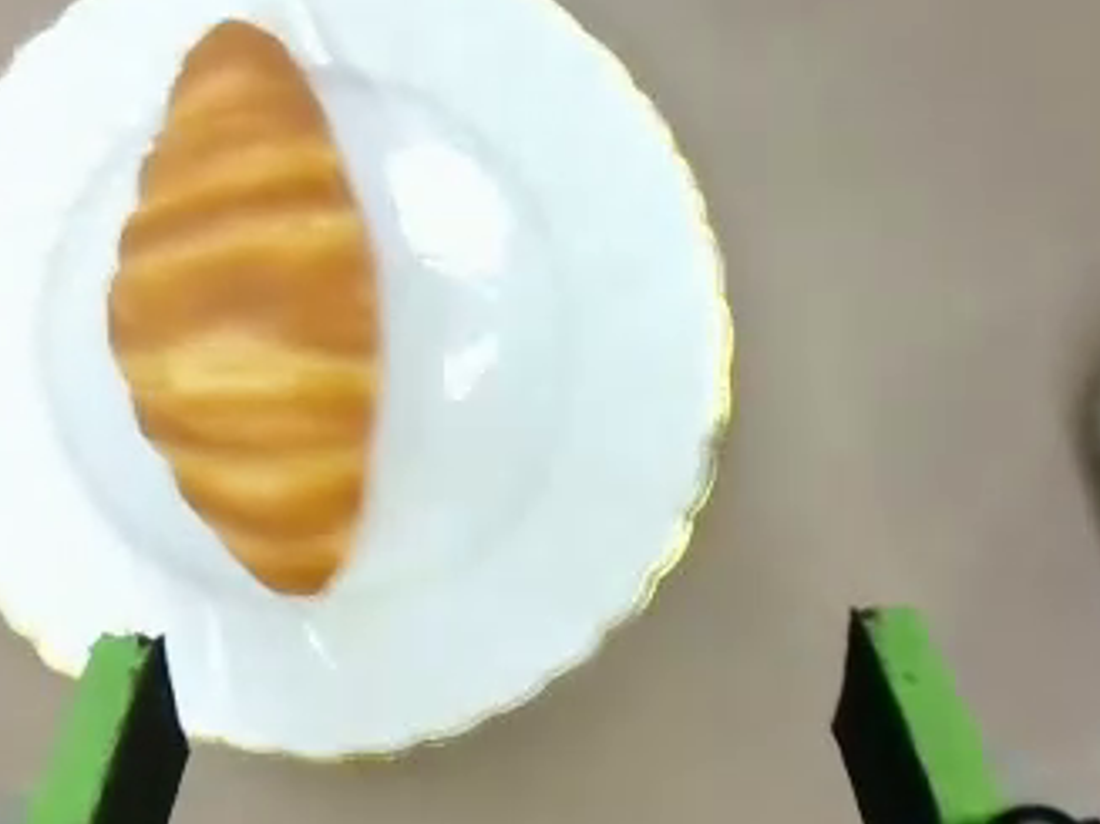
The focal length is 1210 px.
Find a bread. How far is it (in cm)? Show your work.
Pixel: (247, 267)
Opposite edges: (243, 25), (243, 563)
Size in pixels = 563 - 25 = 538 px
True size ≈ 13.7 cm
Depth = focal length * true size / size in pixels = 1210 * 13.7 / 538 = 30.8 cm
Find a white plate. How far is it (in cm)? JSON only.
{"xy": [553, 412], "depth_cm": 32.0}
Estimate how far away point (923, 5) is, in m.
0.319
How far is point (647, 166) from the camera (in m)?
0.311
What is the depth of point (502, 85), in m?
0.316
